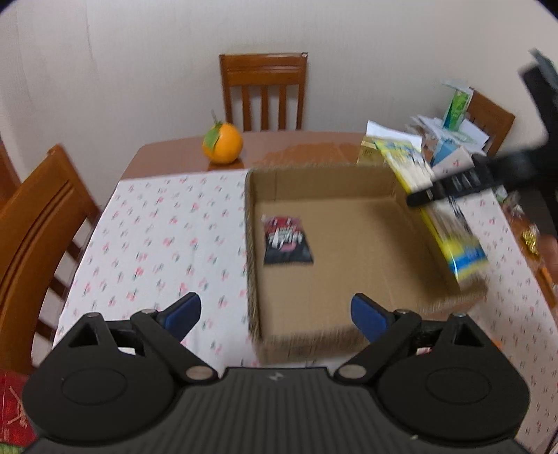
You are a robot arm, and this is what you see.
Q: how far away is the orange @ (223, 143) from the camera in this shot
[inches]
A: It's roughly 17.7 inches from the lens.
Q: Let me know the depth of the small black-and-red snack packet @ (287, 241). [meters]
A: The depth is 0.313 meters.
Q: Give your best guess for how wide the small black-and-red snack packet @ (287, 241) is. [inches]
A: It measures about 2.0 inches.
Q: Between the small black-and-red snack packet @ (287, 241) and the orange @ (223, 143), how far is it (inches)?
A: My estimate is 9.8 inches.
